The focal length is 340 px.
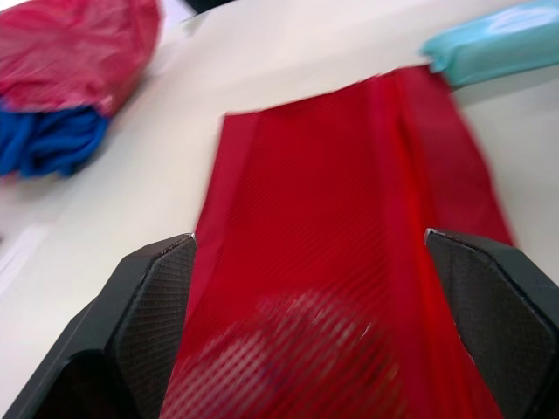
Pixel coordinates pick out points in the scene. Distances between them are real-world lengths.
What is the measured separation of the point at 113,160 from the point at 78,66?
0.312ft

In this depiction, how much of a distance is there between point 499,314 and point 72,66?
1.265 ft

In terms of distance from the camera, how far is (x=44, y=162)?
1.062ft

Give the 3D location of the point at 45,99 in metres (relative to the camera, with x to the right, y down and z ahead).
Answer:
(-0.204, -0.097, 0.290)

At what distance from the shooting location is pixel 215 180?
247mm

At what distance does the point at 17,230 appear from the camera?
30.6cm

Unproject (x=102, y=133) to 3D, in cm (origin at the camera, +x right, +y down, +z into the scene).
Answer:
(-18.0, -7.8, 33.9)

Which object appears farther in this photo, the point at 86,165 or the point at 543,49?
the point at 86,165

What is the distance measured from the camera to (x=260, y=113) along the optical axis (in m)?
0.283

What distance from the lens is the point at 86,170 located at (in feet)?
1.107

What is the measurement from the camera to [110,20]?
1.211 ft

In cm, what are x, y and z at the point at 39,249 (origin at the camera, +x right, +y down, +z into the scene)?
(-19.7, 3.1, 27.4)

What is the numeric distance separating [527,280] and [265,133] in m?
0.220

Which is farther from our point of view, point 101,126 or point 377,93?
point 101,126

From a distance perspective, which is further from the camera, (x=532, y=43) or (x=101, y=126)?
(x=101, y=126)

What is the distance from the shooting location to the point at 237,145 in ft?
0.872

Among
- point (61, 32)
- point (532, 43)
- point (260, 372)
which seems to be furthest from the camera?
point (61, 32)

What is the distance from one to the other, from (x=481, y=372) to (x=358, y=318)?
6.4 cm

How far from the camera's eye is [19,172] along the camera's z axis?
314 mm

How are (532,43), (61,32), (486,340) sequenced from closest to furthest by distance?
(486,340), (532,43), (61,32)

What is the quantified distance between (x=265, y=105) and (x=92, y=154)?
20.0cm

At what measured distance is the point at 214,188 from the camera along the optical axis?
24.1 cm

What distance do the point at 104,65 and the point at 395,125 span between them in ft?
1.008
